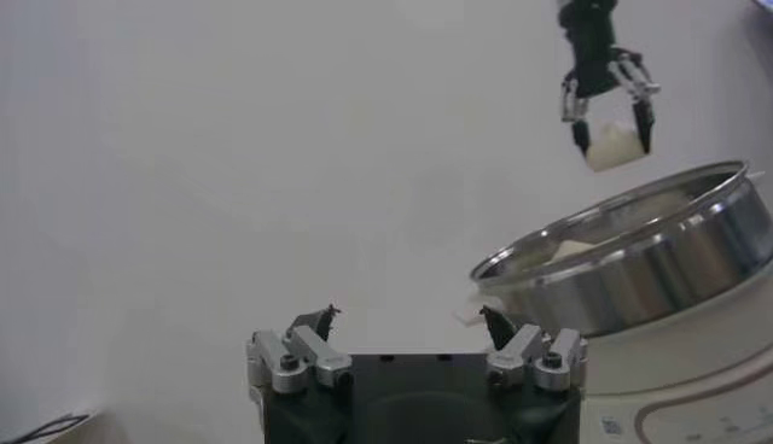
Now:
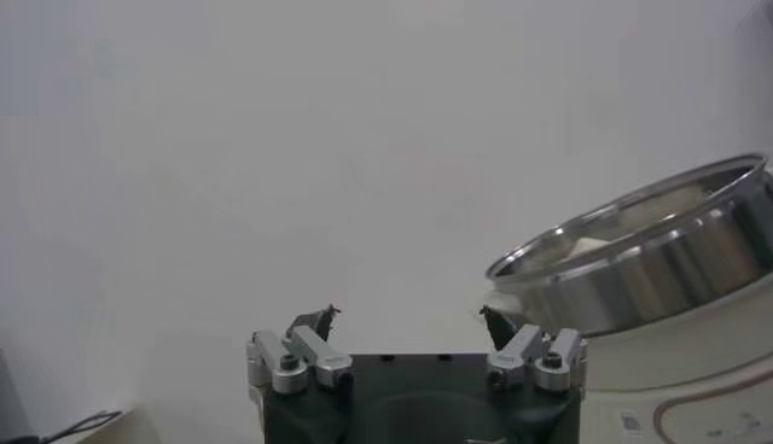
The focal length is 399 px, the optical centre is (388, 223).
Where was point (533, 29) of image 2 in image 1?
[520, 32]
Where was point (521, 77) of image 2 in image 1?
[507, 80]
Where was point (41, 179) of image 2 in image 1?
[8, 170]
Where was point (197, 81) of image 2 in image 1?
[178, 73]
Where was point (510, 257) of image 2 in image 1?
[494, 259]
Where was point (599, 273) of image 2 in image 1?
[583, 276]
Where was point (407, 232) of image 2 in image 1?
[391, 232]
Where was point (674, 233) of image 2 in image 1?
[657, 237]
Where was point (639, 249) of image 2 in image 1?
[623, 252]
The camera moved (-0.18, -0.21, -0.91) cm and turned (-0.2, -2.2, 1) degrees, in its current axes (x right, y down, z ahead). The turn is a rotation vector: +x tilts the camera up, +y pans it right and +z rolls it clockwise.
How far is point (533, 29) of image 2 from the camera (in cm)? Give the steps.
Same point in image 1: (520, 32)
Lens distortion: small
With the camera's turn undone = (520, 32) rotated by (0.2, 2.2, -1) degrees = (534, 25)
Parallax in y = 25 - 29 = -4 px, too small to triangulate
Depth by eye ≈ 80.7 cm
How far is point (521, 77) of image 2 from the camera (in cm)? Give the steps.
Same point in image 1: (507, 80)
Lens distortion: small
With the camera's turn undone = (507, 80) rotated by (0.2, 2.2, -1) degrees = (521, 74)
Parallax in y = 74 - 77 = -3 px, too small to triangulate
Depth by eye ≈ 79.3 cm
